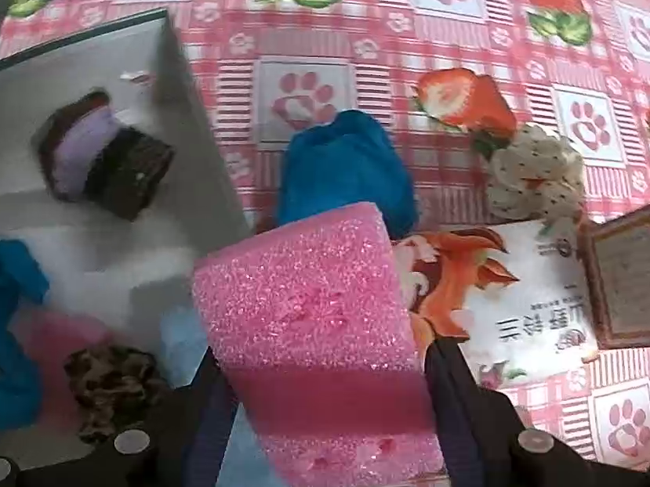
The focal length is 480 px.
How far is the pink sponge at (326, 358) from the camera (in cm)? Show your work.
Real span ≈ 4.1 cm
Edges: (234, 387), (411, 332)
Apparent span = sqrt((411 - 234)^2 + (387 - 332)^2) = 185 px
Distance = focal length * real span / apparent span = 480 * 4.1 / 185 = 10.6 cm
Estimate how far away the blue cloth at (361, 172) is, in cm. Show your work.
Real span ≈ 7.5 cm
Edges: (283, 163), (410, 178)
Apparent span = sqrt((410 - 283)^2 + (178 - 163)^2) = 128 px
Distance = focal length * real span / apparent span = 480 * 7.5 / 128 = 28.1 cm
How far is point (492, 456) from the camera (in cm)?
7.3
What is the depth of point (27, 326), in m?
0.244
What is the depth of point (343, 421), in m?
0.103
